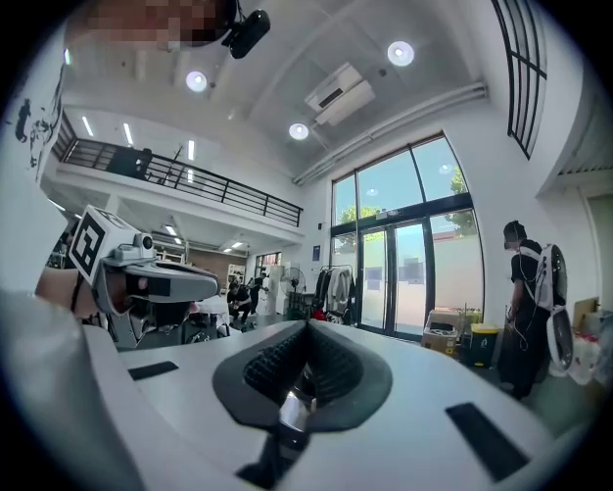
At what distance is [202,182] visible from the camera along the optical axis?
4173 millimetres

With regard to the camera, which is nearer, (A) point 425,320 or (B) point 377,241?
(A) point 425,320

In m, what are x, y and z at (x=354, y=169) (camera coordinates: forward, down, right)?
(4.964, -2.807, 1.764)

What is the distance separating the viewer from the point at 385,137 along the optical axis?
3.759 m

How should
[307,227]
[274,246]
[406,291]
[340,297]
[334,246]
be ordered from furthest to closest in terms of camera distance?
1. [274,246]
2. [307,227]
3. [334,246]
4. [340,297]
5. [406,291]

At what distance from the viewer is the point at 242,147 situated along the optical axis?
5093 mm

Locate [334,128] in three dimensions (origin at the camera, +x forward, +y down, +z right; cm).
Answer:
(473.0, -439.2, 103.4)

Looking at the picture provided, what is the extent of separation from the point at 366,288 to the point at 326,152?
539.8 centimetres

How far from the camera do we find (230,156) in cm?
489.9

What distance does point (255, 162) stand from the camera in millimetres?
5483

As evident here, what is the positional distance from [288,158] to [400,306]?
23.082ft

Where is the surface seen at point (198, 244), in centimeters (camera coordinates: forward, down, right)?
(786.0, -9.3, -655.3)

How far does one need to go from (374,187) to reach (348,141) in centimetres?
179.9

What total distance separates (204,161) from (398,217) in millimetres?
7843

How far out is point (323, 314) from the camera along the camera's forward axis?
424.4cm

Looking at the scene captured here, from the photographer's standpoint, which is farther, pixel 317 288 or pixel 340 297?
pixel 317 288

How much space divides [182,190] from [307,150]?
201.79 inches

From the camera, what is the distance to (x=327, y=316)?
4100mm

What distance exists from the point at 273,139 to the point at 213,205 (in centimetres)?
371.0

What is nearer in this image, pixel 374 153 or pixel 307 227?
pixel 374 153

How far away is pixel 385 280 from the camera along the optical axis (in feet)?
11.581

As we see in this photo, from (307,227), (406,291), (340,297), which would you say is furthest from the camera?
(307,227)

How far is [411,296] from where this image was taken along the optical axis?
9.617 ft
